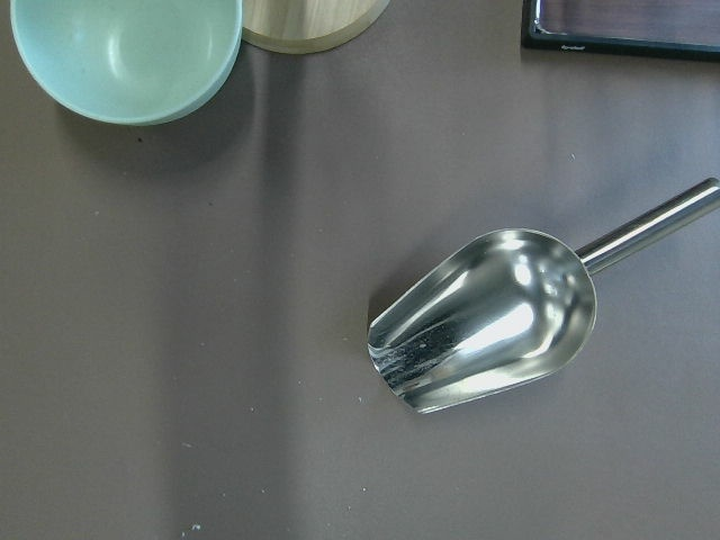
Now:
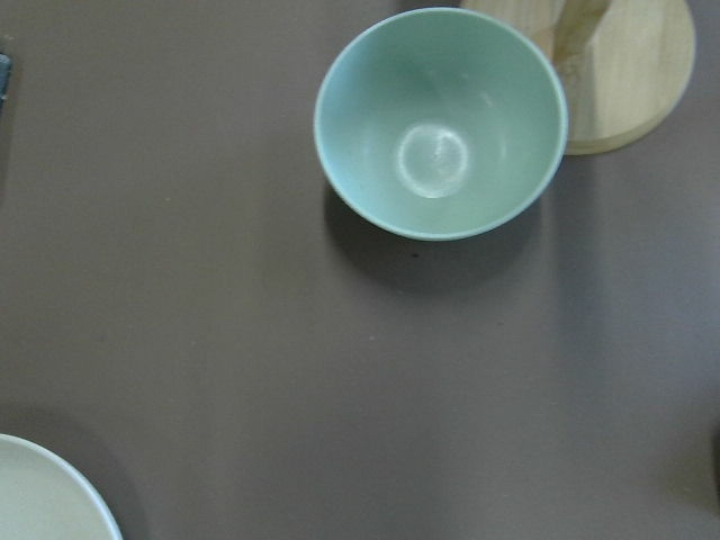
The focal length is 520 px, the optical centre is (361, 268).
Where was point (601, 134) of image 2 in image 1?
[309, 35]
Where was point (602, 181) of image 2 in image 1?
[311, 80]
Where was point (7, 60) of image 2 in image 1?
out of view
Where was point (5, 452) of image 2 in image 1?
out of view
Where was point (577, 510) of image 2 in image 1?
[262, 356]
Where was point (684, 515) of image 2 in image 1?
[344, 360]
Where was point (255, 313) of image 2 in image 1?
out of view
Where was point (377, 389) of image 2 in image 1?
[101, 257]
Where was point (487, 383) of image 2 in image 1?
[197, 254]
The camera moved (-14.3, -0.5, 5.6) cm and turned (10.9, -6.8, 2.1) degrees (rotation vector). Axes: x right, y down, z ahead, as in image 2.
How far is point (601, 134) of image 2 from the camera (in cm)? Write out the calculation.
Same point in image 1: (309, 35)
Lens distortion: small
Corrected for the turn = (309, 35) rotated by (-10.9, 6.8, -2.1) degrees = (366, 147)
Parallax in x = 366 - 601 = -235 px
Pixels from centre = 366 - 361 = 5 px
Depth = (focal length · move right - pixels from centre · move ahead) / parallax = (520 · (-14.3) - 5 · 5.6) / (-235) = (-7436 - 28) / (-235) = -7464 / (-235) = 31.8 cm
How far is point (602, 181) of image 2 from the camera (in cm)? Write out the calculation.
Same point in image 1: (311, 80)
Lens distortion: small
Corrected for the turn = (311, 80) rotated by (-10.9, 6.8, -2.1) degrees = (369, 187)
Parallax in x = 369 - 602 = -233 px
Pixels from centre = 369 - 361 = 8 px
Depth = (focal length · move right - pixels from centre · move ahead) / parallax = (520 · (-14.3) - 8 · 5.6) / (-233) = (-7436 - 44.8) / (-233) = -7480.8 / (-233) = 32.1 cm
